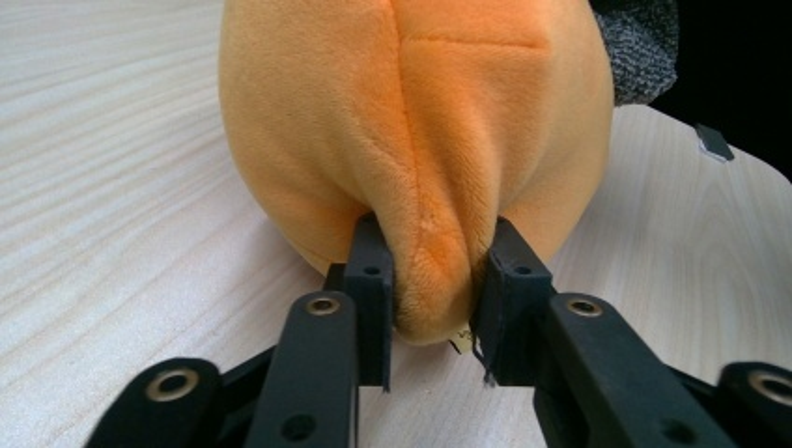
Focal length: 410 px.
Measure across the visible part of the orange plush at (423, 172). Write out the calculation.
Real size ≈ 9.6 cm
Edges: (241, 172), (602, 172)
Size in the image = 602 − 241 = 361 px
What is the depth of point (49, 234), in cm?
13.1
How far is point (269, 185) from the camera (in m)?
0.094
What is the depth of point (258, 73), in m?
0.078
